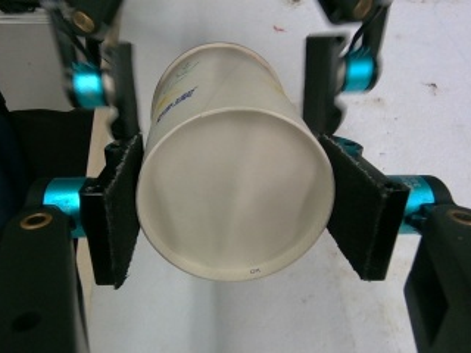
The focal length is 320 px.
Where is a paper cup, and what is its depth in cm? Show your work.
Pixel: (236, 187)
Edges: (140, 219), (300, 118)
Span in pixels = √((300 - 140)² + (219 - 118)²) = 189 px
Physical span ≈ 4.8 cm
Distance = focal length × physical span / span in pixels = 320 × 4.8 / 189 = 8.1 cm
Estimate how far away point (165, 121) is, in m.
0.085
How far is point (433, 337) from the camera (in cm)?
6.4
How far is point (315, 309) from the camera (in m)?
0.175
